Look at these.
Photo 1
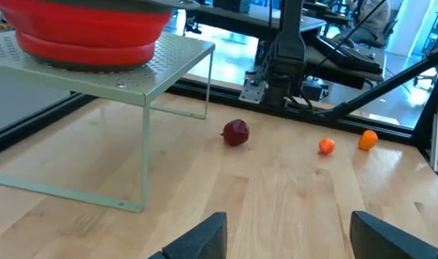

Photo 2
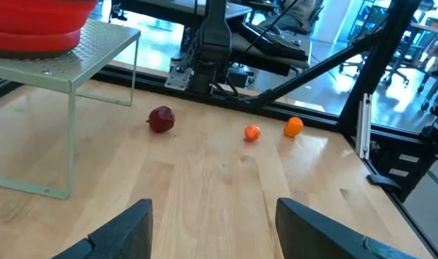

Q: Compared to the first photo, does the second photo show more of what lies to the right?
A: Yes
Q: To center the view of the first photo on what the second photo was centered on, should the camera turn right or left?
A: Right
